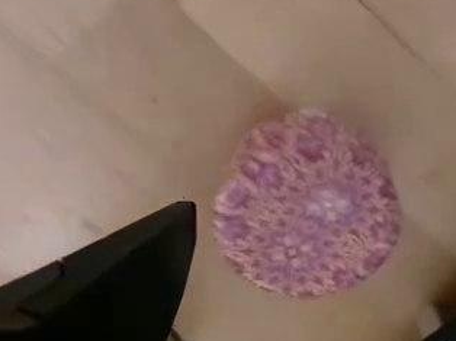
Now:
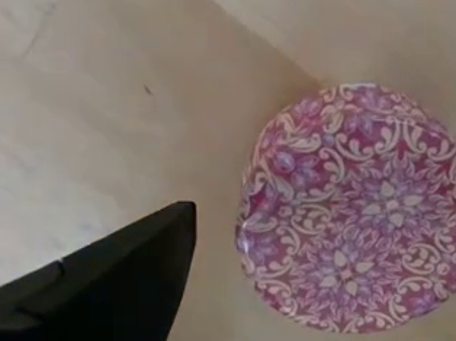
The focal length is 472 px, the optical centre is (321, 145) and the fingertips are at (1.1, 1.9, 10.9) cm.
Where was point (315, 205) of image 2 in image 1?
[273, 200]
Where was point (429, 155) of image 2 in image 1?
[355, 172]
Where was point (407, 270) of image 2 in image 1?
[338, 253]
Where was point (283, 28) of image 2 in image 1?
[263, 63]
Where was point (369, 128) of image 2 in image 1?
[315, 149]
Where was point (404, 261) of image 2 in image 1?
[336, 247]
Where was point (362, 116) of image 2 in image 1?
[310, 140]
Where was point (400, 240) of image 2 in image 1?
[333, 231]
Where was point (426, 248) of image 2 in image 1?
[352, 238]
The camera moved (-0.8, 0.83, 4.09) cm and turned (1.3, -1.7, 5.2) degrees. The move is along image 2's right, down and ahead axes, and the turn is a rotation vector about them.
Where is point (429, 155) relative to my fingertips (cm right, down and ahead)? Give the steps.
Same point in image 1: (355, 172)
Lens distortion: small
With the camera's turn undone = (355, 172) rotated by (-1.3, 1.7, -5.2) degrees = (372, 179)
Disparity in x = 372 - 429 = -57 px
Pixels from centre = 372 - 321 = 51 px
Depth = (focal length · move right - pixels from centre · move ahead) / disparity = (472 · (-0.8) - 51 · 4.09) / (-57) = (-377.6 - 208.59) / (-57) = -586.19 / (-57) = 10.3 cm
Right of the camera = (x - centre x) · depth / focal length = (429 - 321) · 10.3 / 472 = 2.4 cm
Down from the camera = (y - centre y) · depth / focal length = (155 - 145) · 10.3 / 472 = 0.2 cm
From the fingertips = (right, down, depth) - fingertips = (2.4, 0.2, 10.3) - (1.1, 1.9, 10.9) = (1.3, -1.7, -0.6) cm
Would the fingertips close on that exact spot? maybe
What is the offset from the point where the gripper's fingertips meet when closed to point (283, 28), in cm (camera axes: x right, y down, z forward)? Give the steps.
Same point in image 1: (263, 63)
Lens distortion: small
With the camera's turn undone = (263, 63) rotated by (-1.3, 1.7, -5.2) degrees = (271, 79)
Disparity in y = 79 - 28 = 51 px
Pixels from centre = 79 - 145 = -66 px
Depth = (focal length · move down - pixels from centre · move ahead) / disparity = (472 · 0.83 - (-66) · 4.09) / 51 = (391.76 - (-269.94)) / 51 = 661.7 / 51 = 13.0 cm
Right of the camera = (x - centre x) · depth / focal length = (283 - 321) · 13.0 / 472 = -1.0 cm
Down from the camera = (y - centre y) · depth / focal length = (28 - 145) · 13.0 / 472 = -3.2 cm
From the fingertips = (right, down, depth) - fingertips = (-1.0, -3.2, 13.0) - (1.1, 1.9, 10.9) = (-2.1, -5.1, 2.1) cm
Would the fingertips close on that exact spot? no
